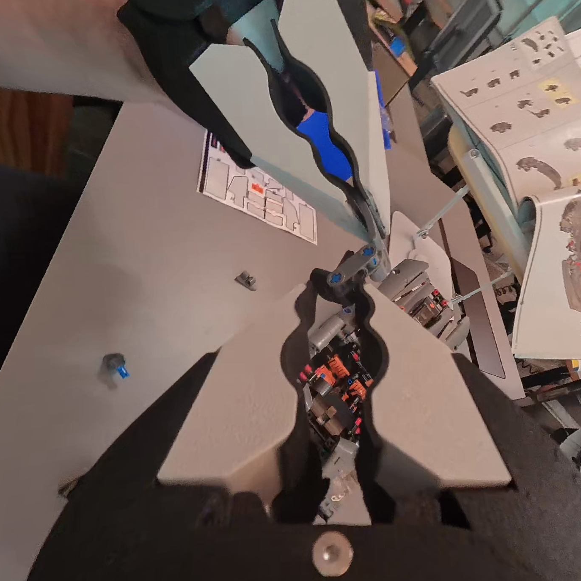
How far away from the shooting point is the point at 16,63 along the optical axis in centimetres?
28.0

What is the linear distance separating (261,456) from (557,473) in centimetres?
5.7

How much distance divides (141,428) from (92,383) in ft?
0.705

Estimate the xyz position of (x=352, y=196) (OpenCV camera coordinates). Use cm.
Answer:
(2.8, -3.9, 14.7)

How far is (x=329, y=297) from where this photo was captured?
13.6cm

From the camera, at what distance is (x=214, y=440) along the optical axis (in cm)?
7.0

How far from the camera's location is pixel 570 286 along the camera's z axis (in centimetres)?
39.0

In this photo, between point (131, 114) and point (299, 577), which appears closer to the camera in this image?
point (299, 577)

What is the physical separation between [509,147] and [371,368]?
0.477 meters

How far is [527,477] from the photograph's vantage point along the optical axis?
0.055 meters

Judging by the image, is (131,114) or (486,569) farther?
(131,114)

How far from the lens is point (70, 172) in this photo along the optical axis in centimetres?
126.1

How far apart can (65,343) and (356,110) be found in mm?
246

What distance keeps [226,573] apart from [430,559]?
0.029m

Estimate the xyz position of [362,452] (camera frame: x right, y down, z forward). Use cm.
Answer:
(6.6, 14.6, 28.6)

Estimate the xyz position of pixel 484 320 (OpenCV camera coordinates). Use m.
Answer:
(0.406, 0.063, 0.653)

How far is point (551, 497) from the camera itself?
5.2 cm

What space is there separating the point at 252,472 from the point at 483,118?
1.824 ft

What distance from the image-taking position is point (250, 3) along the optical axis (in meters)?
0.155

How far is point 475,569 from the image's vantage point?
4.1cm
